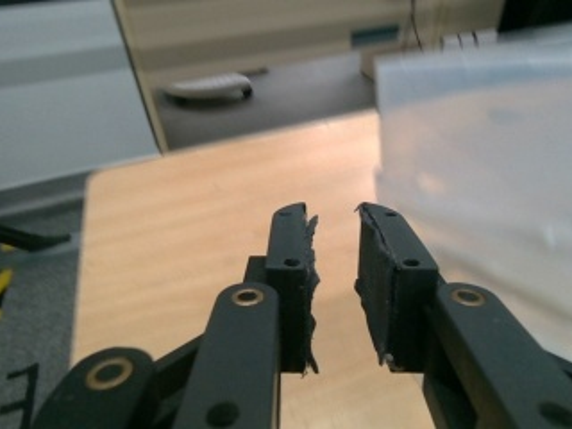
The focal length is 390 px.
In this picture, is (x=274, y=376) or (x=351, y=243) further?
(x=351, y=243)

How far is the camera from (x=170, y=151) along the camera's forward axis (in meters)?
1.622

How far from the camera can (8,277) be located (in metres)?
1.134

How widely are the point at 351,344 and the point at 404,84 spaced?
0.615ft

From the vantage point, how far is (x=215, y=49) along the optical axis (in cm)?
133.6

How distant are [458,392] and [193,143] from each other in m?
1.672

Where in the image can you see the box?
(531, 179)

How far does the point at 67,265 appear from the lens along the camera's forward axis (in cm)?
116.1

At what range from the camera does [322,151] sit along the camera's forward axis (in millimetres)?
486

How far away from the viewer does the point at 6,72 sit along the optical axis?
1.161 m

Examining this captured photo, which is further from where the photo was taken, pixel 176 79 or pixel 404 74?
pixel 176 79

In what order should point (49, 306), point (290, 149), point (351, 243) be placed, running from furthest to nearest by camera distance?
1. point (49, 306)
2. point (290, 149)
3. point (351, 243)

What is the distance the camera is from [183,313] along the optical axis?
31.4cm

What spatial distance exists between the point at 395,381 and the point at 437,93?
19.0 centimetres

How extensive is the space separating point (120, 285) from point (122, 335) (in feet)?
0.172

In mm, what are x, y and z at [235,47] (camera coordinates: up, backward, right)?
(583, -1352, -178)

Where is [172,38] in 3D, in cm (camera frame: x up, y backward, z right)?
(57.9, -127.8, -37.3)

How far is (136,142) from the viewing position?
4.677 feet
